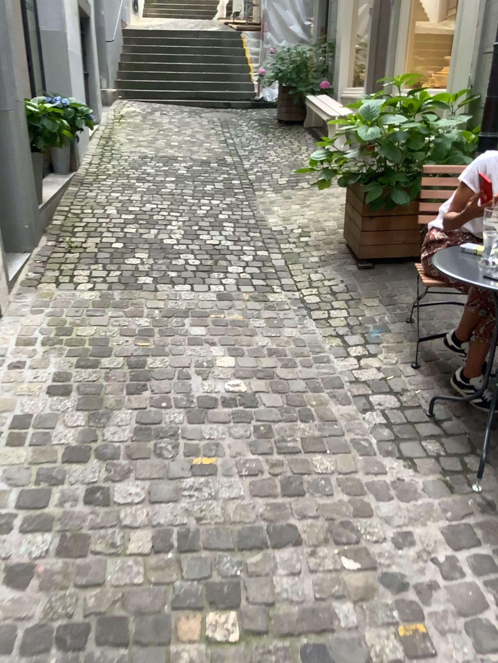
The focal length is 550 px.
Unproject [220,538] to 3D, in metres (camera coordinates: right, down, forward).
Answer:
(-0.09, 0.68, 1.74)

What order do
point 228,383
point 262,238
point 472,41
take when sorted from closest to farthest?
1. point 228,383
2. point 472,41
3. point 262,238

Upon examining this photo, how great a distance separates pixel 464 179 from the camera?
232cm

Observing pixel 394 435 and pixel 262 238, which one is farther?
pixel 262 238

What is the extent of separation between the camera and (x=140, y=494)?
1877 millimetres

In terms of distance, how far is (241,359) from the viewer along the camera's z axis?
8.86 ft

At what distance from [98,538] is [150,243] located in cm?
269

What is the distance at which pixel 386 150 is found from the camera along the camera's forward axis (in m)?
3.26

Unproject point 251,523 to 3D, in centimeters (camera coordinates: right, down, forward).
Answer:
(1, 66, 181)

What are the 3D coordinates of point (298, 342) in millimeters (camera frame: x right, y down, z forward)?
(265, 93, 2891)

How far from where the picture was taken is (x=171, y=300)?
10.7 feet

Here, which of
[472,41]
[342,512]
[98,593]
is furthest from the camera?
[472,41]

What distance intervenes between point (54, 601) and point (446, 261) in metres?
1.64

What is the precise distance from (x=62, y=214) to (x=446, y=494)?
3737mm

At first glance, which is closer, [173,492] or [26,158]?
[173,492]

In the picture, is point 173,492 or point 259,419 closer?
point 173,492

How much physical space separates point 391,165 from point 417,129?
27 centimetres

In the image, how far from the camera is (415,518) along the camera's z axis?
1878 millimetres

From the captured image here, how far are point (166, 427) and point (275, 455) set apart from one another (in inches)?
17.9

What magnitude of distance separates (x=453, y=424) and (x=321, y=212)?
9.36 ft

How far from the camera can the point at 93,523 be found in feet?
5.75

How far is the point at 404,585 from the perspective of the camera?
1.64 metres

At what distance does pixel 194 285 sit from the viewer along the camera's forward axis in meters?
3.47
